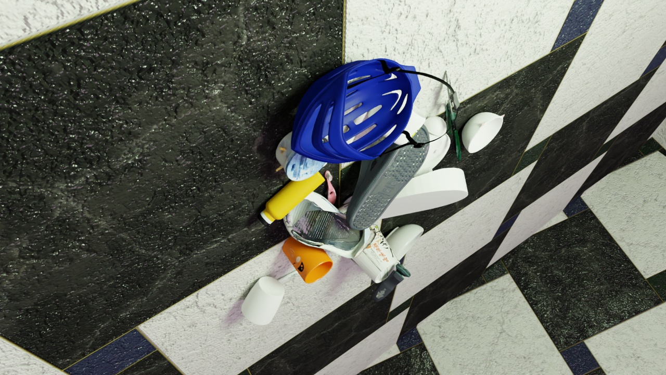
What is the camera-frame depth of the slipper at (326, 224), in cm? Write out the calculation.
Edges: (294, 206), (355, 254)
Real span parallel to the image plane ≈ 16.7 cm
Apparent span = √((355 − 294)² + (254 − 206)²) = 78 px
Focal length ≈ 480 px
Distance from the camera = focal length × real span ÷ apparent span = 480 × 16.7 ÷ 78 = 102.8 cm
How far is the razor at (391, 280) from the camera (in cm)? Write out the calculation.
Edges: (373, 299), (405, 268)
Real span parallel to the image plane ≈ 12.2 cm
Apparent span = √((405 − 373)² + (299 − 268)²) = 45 px
Distance from the camera = focal length × real span ÷ apparent span = 480 × 12.2 ÷ 45 = 130.1 cm
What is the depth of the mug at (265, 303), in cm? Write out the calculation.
Edges: (275, 278), (251, 322)
Real span parallel to the image plane ≈ 12.1 cm
Apparent span = √((275 − 251)² + (322 − 278)²) = 50 px
Distance from the camera = focal length × real span ÷ apparent span = 480 × 12.1 ÷ 50 = 116.2 cm
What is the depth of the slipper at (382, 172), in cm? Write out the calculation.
Edges: (425, 126), (346, 221)
Real span parallel to the image plane ≈ 26.2 cm
Apparent span = √((425 − 346)² + (221 − 126)²) = 124 px
Distance from the camera = focal length × real span ÷ apparent span = 480 × 26.2 ÷ 124 = 101.4 cm
